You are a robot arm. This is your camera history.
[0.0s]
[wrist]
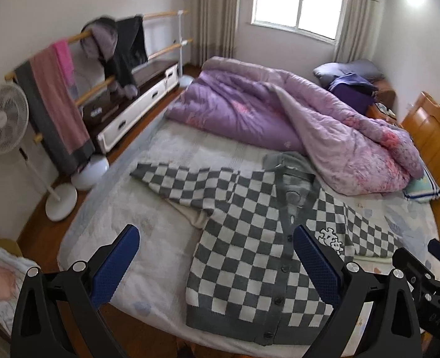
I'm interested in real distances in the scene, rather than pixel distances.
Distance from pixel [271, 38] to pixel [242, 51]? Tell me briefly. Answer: Just about 0.54 m.
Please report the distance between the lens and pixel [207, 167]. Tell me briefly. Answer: That's 0.81 m.
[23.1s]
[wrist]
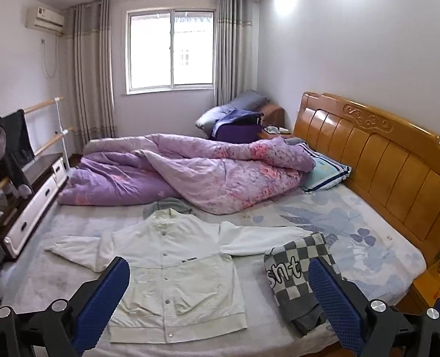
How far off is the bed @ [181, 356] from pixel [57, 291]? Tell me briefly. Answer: ~0.54 m
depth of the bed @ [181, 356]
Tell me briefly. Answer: I'd say 0.51 m.
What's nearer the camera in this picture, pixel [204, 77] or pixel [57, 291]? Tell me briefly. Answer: Pixel [57, 291], it seems.
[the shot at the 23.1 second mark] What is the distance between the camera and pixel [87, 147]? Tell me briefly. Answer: I'd estimate 1.64 m.
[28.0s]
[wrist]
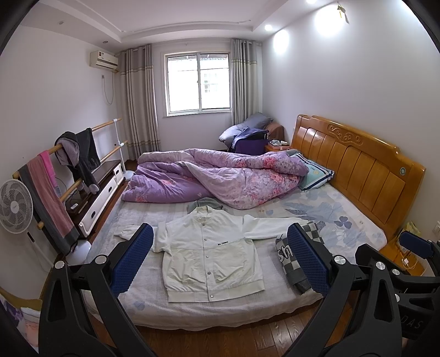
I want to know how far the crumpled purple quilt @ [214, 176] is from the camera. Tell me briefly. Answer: I'd say 1.37 m.
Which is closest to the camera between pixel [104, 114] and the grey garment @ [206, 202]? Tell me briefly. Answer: The grey garment @ [206, 202] is nearer the lens.
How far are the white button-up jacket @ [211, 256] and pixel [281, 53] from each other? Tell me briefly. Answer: Looks like 3.12 m.
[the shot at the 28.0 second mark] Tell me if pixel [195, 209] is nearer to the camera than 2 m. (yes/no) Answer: yes
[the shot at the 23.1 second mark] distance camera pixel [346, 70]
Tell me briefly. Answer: It's 1.49 m away.
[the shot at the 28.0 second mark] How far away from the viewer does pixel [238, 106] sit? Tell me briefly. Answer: I'd estimate 3.31 m.
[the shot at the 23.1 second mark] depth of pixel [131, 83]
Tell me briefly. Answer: It's roughly 3.18 m from the lens.
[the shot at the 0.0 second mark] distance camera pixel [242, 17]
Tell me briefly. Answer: Pixel [242, 17] sits about 2.18 m away.
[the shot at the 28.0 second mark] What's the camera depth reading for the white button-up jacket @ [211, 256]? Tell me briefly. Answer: 0.84 m.
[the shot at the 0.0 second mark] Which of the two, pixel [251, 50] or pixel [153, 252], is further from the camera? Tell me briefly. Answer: I'd go with pixel [251, 50].
